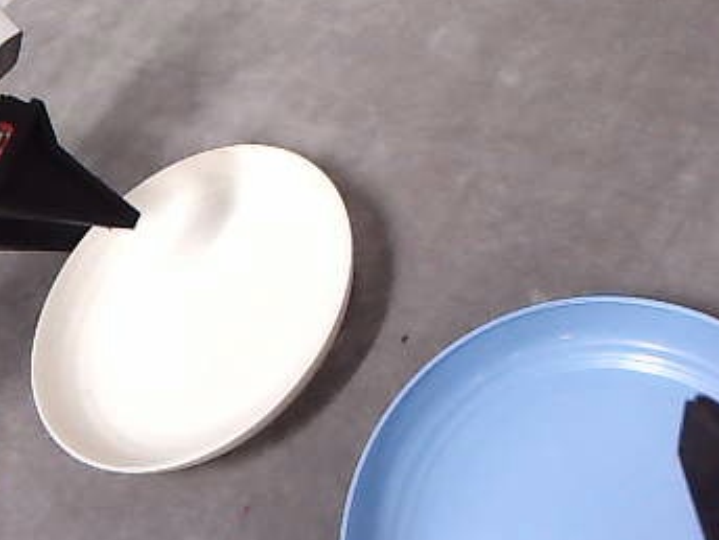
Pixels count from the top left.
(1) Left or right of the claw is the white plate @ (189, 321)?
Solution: left
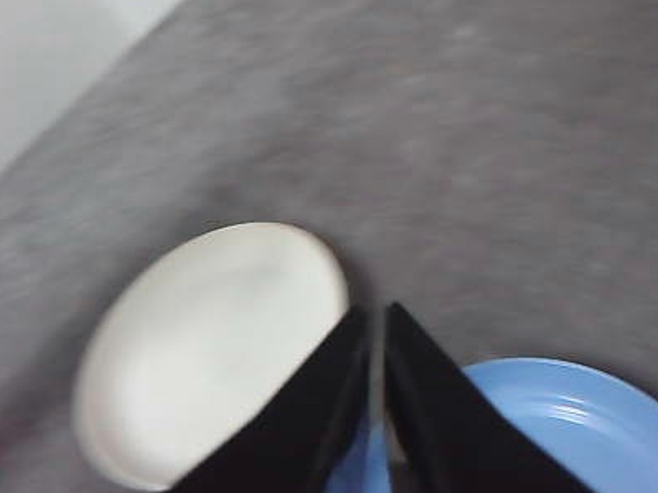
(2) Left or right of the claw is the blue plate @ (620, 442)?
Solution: right
